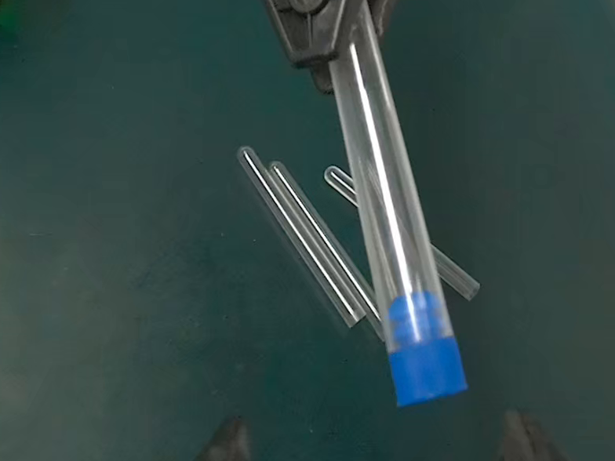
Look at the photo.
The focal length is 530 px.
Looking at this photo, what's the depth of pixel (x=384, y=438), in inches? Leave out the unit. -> 14.9
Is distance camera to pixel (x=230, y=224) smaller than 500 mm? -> Yes
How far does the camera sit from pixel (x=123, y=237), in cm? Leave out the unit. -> 37.6
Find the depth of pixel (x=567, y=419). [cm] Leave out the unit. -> 42.3
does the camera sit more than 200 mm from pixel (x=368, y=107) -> No
